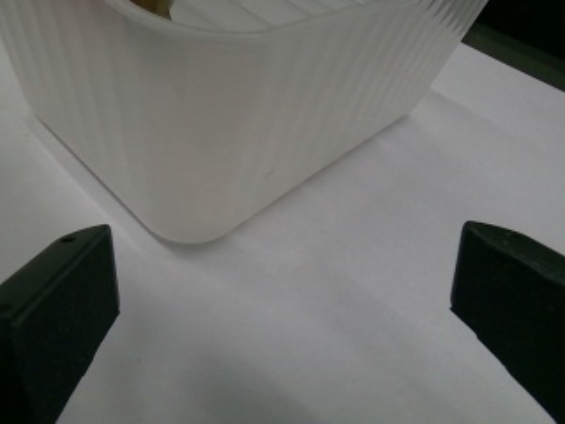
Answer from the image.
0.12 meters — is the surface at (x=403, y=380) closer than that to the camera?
no
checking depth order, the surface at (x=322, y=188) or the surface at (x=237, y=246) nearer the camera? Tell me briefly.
Should be the surface at (x=237, y=246).
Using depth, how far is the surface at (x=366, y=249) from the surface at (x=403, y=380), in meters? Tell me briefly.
approx 0.062 meters
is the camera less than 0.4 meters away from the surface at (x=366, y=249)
yes
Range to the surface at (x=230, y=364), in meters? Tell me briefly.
It's about 0.137 meters away.
